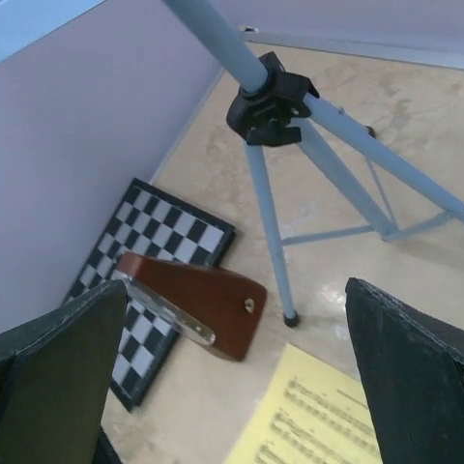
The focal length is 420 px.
### What's the remaining forward stroke to the yellow music sheet @ x=309, y=427, in inches?
roughly 3.4 inches

### How far do I need to slide sideways to line up with the stand @ x=278, y=99, in inches?
right 1.1 inches

### How far must I translate sideways so my jaws align with the yellow music sheet @ x=309, y=427, in inches?
right 3.3 inches

### What is the depth gap between the gripper fingertips and the stand @ x=278, y=99, along the approach direction only, in inches?
roughly 6.3 inches

